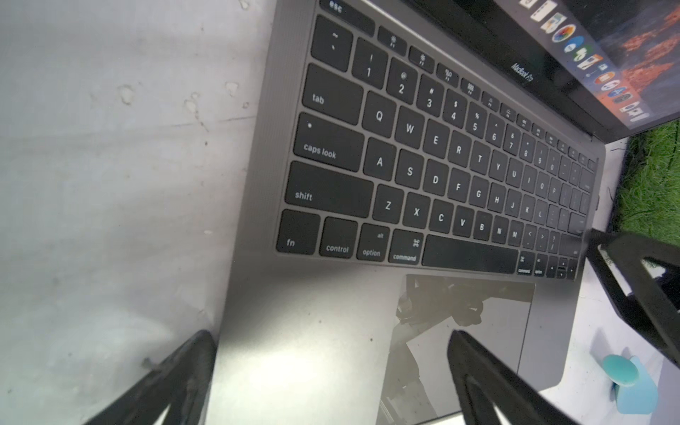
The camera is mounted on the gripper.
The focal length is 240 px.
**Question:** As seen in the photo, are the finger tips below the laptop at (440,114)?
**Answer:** Yes

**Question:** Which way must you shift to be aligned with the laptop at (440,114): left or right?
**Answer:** Right

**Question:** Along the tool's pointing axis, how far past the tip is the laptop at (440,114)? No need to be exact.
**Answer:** ~3 inches

